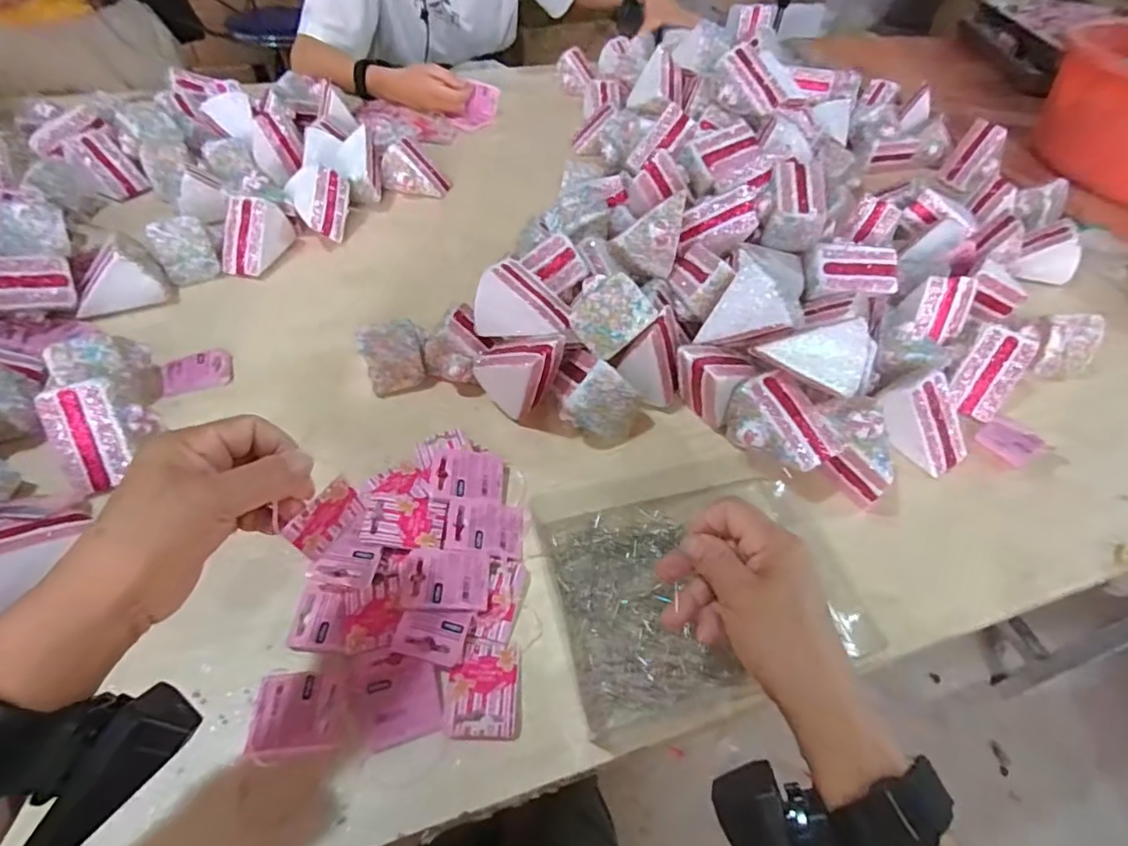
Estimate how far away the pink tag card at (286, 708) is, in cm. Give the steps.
Edges: (251, 714), (337, 714)
Actual size ~ 5.3 cm
Apparent size = 337 - 251 = 86 px
Focal length ~ 570 px
Distance from the camera = focal length * actual size / apparent size = 570 * 5.3 / 86 = 35.1 cm
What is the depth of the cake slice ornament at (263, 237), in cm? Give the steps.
Edges: (256, 197), (256, 278)
Actual size ~ 8.8 cm
Apparent size = 278 - 197 = 81 px
Distance from the camera = focal length * actual size / apparent size = 570 * 8.8 / 81 = 61.9 cm
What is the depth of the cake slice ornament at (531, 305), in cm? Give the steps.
Edges: (472, 307), (568, 307)
Actual size ~ 8.8 cm
Apparent size = 568 - 472 = 96 px
Distance from the camera = focal length * actual size / apparent size = 570 * 8.8 / 96 = 52.2 cm
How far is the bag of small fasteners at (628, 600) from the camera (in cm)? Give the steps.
Edges: (584, 714), (882, 635)
Actual size ~ 23.3 cm
Apparent size = sqrt((882 - 584)**2 + (714 - 635)**2) = 308 px
Distance from the camera = focal length * actual size / apparent size = 570 * 23.3 / 308 = 43.1 cm
